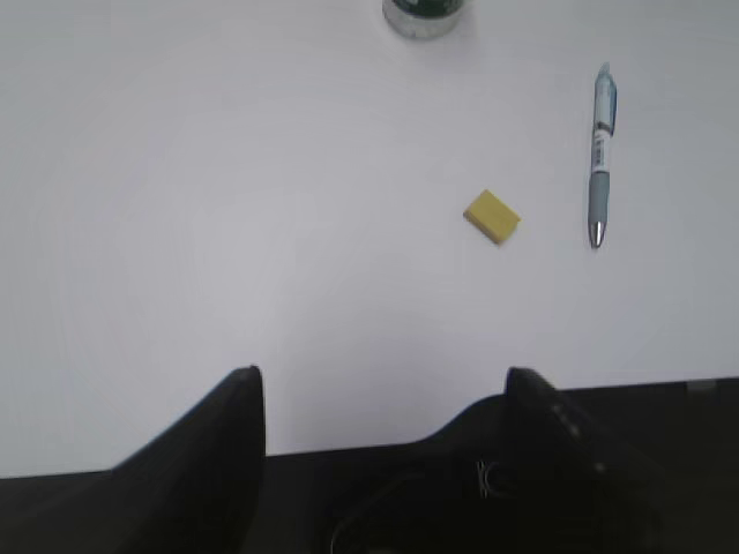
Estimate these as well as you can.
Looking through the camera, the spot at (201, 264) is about 35cm away.
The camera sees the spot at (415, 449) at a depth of 33cm.
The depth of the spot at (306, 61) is 41cm.
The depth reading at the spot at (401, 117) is 40cm.
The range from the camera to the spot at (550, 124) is 41cm.
